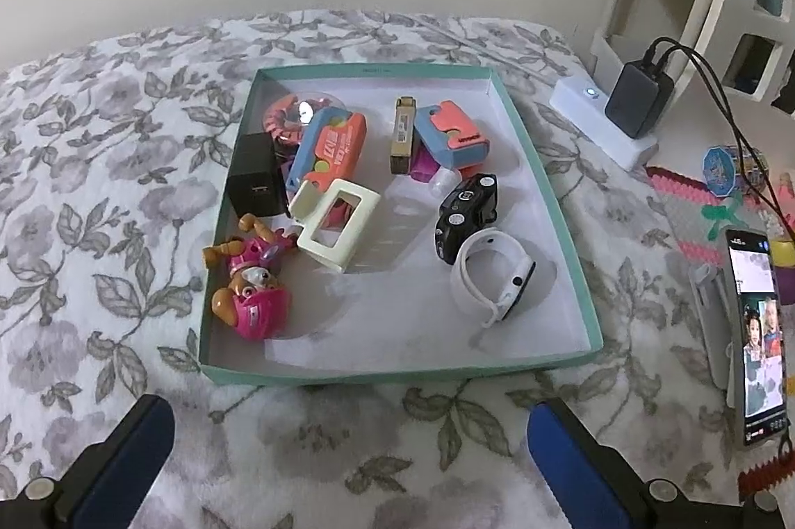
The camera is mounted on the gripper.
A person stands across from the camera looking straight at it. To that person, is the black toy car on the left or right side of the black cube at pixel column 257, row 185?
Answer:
left
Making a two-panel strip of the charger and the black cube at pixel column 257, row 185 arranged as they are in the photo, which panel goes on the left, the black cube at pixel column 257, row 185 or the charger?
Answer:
the black cube
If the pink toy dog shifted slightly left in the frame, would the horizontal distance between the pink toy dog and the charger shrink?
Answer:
no
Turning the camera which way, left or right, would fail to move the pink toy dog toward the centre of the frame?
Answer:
right
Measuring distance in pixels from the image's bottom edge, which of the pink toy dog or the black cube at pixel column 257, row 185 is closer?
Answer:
the pink toy dog
